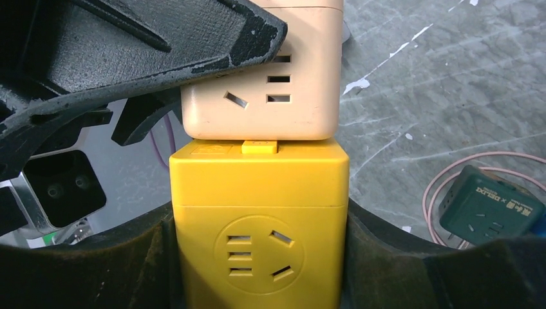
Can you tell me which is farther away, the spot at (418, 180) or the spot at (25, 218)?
The spot at (418, 180)

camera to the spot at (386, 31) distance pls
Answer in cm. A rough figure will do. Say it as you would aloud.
Thirty-one centimetres

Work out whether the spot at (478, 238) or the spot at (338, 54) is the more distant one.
The spot at (478, 238)

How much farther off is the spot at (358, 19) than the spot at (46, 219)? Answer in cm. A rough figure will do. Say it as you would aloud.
Seventeen centimetres

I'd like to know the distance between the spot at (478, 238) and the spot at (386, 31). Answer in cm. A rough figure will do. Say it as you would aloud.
Twenty-three centimetres

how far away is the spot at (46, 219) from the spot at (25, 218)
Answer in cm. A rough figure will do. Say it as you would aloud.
One centimetre

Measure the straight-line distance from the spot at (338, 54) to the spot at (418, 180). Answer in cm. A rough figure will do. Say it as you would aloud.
Twenty-seven centimetres

